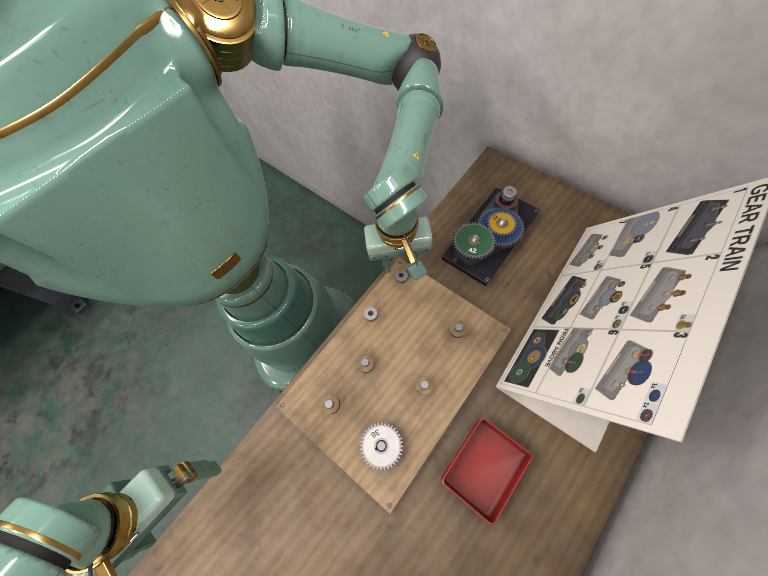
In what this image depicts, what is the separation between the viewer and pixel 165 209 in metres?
0.494

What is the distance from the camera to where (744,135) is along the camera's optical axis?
0.540 m

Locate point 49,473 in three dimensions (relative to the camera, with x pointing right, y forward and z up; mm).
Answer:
(-1455, 1457, -807)

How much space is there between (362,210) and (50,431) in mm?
1769

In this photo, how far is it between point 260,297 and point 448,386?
53.9 centimetres

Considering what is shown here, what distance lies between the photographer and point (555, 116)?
27.98 inches

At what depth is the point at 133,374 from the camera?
1.602m

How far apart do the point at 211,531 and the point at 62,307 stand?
5.893ft

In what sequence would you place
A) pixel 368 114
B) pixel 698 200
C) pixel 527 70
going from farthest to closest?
pixel 368 114, pixel 527 70, pixel 698 200

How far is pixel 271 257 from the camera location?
102.9 centimetres

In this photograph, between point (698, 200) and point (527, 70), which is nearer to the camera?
point (698, 200)

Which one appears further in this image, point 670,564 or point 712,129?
point 712,129

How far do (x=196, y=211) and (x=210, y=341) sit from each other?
1291 mm

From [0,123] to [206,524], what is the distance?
637 mm

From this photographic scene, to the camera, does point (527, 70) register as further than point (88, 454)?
No

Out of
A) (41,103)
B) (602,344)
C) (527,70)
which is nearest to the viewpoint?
(41,103)

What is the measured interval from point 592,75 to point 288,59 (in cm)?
53.6

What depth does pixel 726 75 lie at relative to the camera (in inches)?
19.69

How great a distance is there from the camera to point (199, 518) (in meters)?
0.593

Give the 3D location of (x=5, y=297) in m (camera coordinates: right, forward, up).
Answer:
(-2.069, 1.831, -0.052)

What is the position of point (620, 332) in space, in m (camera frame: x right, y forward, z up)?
(0.353, 0.500, -0.066)

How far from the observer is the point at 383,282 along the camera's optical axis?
73.1 cm

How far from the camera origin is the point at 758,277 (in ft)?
1.954
